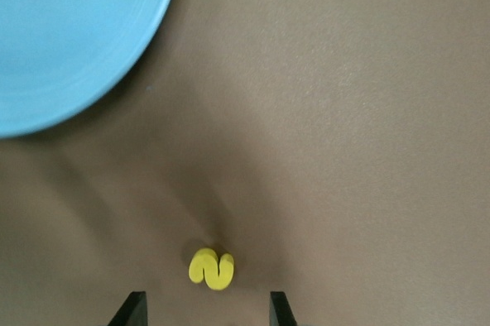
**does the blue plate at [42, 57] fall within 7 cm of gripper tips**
Nope

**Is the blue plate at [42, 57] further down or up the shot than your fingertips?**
Up

